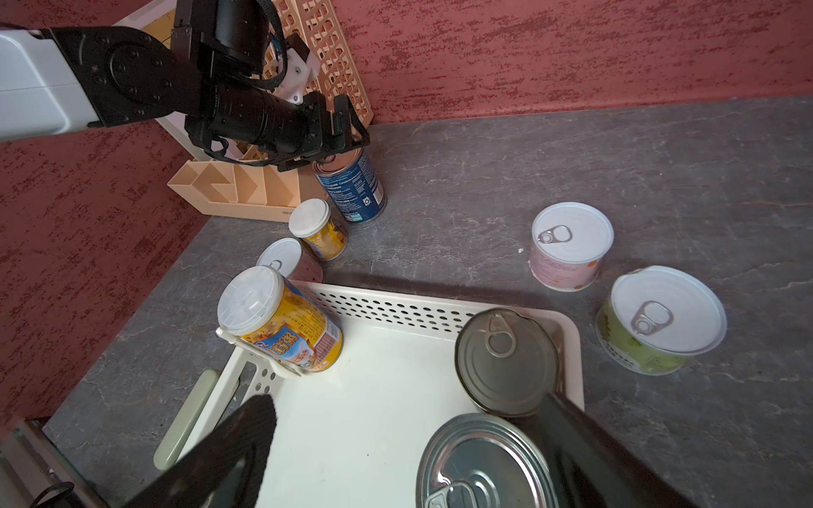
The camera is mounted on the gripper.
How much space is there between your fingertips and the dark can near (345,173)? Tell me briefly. Distance is 36.1 cm.
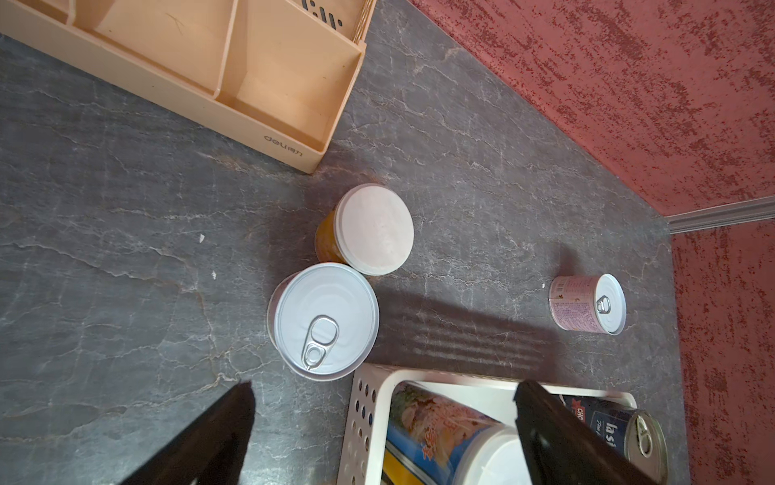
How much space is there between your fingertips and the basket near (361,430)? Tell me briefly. Distance is 14.1 cm.
